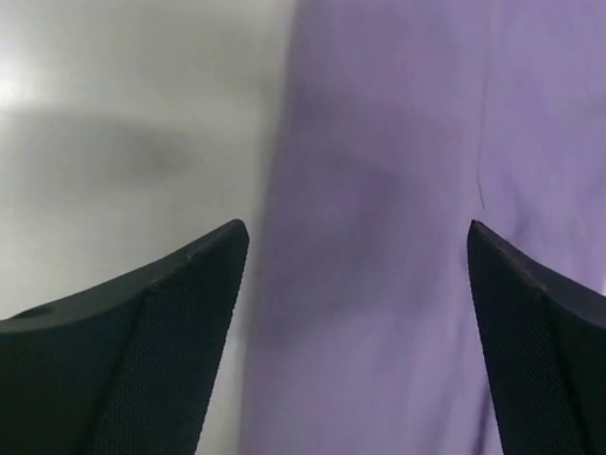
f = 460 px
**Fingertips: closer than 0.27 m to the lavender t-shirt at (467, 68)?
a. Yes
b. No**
a. Yes

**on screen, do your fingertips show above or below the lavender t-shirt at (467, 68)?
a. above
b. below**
b. below

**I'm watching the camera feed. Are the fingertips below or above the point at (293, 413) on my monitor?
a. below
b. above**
b. above

